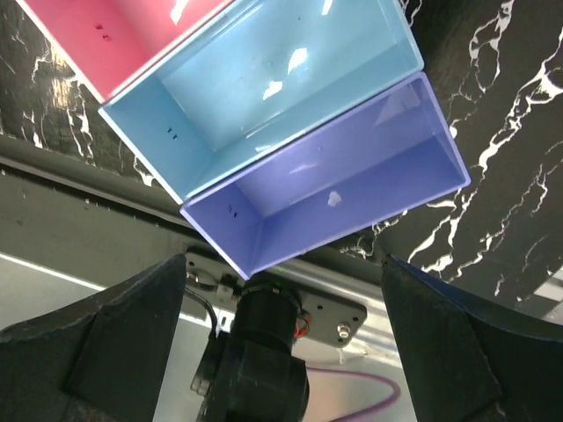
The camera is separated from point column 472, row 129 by 25.0 cm.
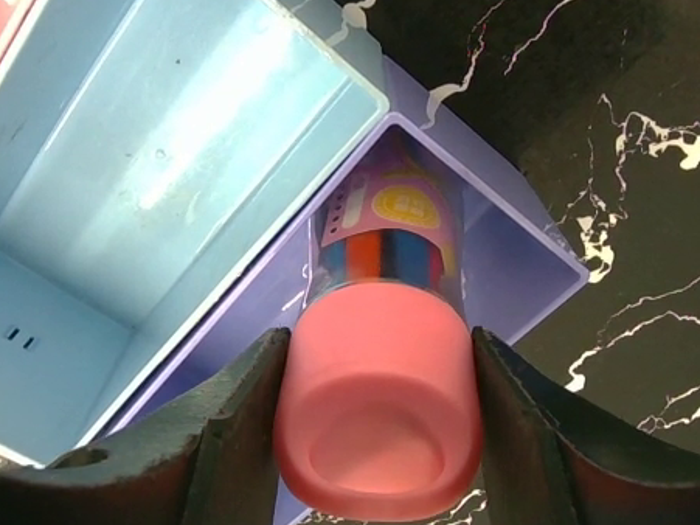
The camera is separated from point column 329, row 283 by 13.4 cm.
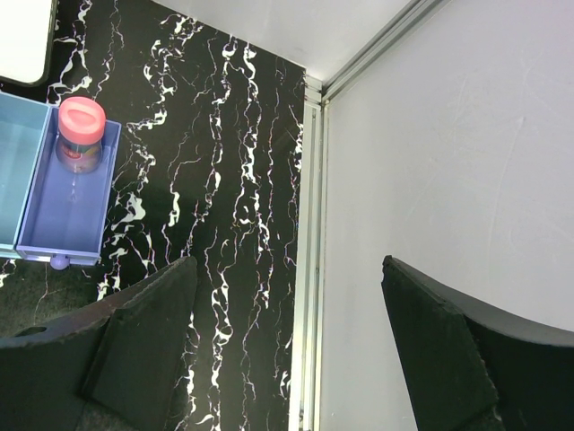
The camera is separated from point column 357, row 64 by 65.6 cm.
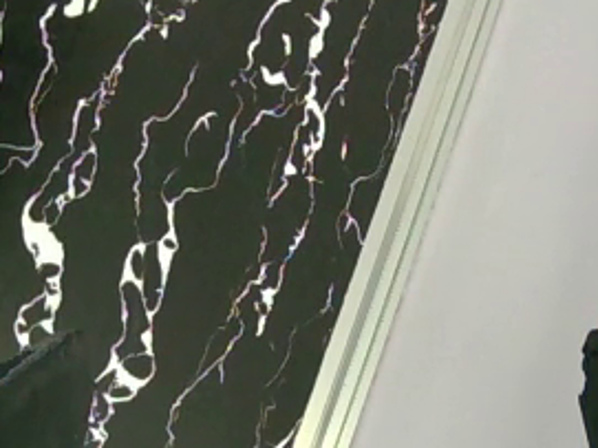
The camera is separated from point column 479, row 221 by 56.7 cm.
